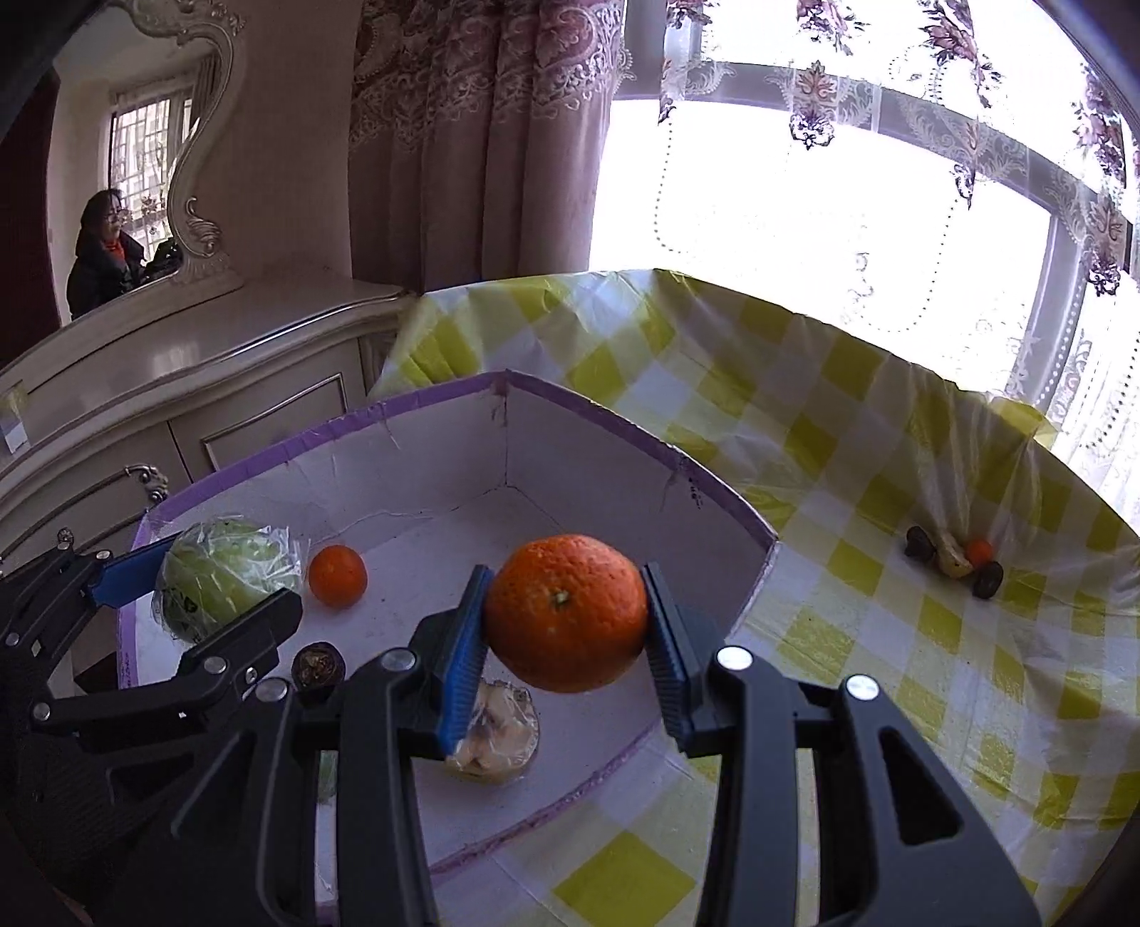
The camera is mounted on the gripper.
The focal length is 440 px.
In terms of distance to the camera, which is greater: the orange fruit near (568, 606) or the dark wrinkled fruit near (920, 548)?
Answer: It would be the dark wrinkled fruit.
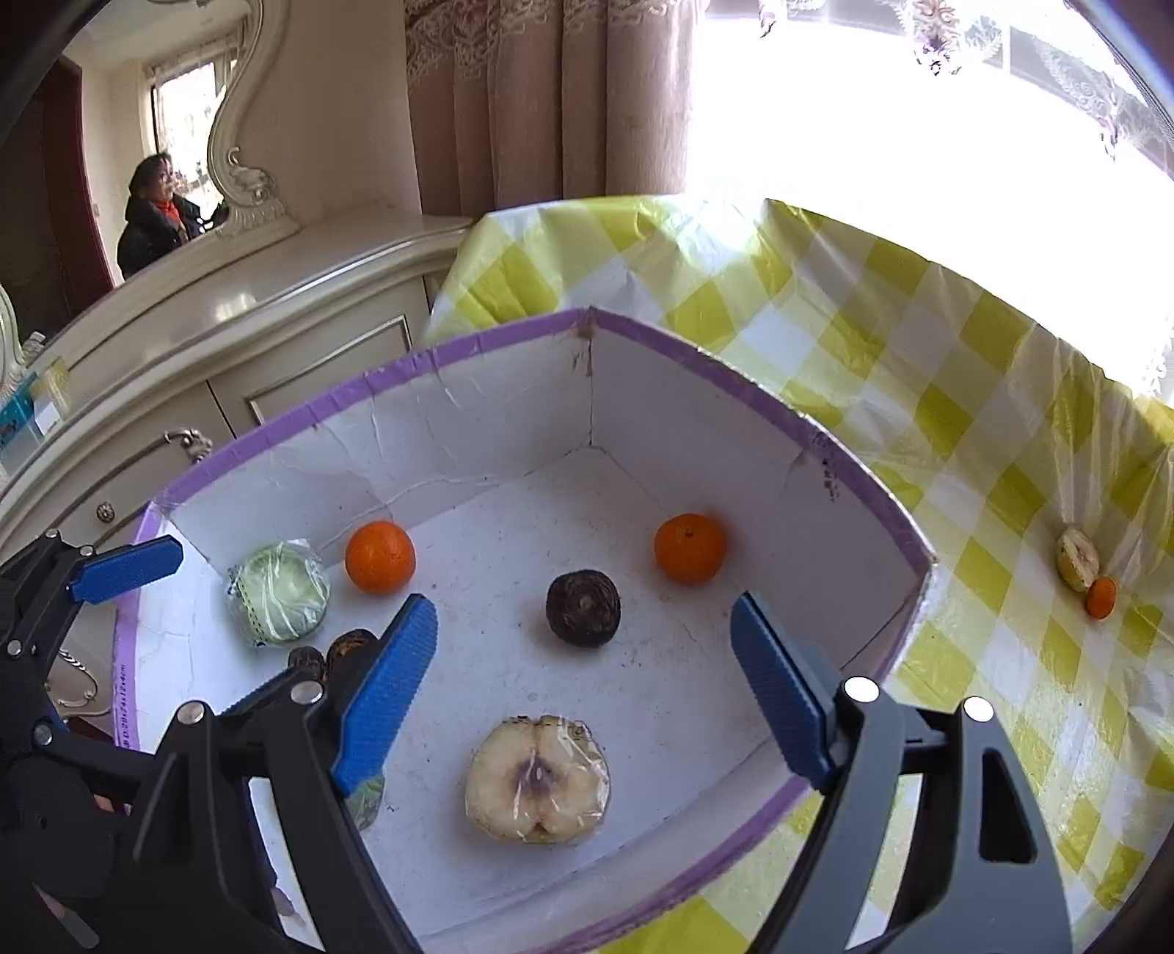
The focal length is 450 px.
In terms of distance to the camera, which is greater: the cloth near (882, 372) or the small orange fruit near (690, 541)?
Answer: It would be the cloth.
